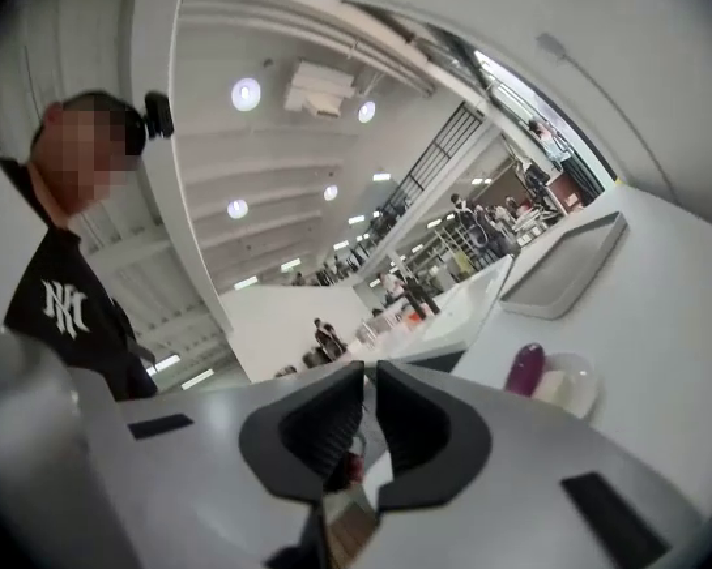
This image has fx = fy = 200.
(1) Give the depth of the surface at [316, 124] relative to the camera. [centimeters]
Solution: 389 cm
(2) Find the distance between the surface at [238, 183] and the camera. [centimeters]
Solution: 404 cm
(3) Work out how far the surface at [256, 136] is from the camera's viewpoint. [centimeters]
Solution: 334 cm
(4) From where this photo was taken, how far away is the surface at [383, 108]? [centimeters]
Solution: 432 cm
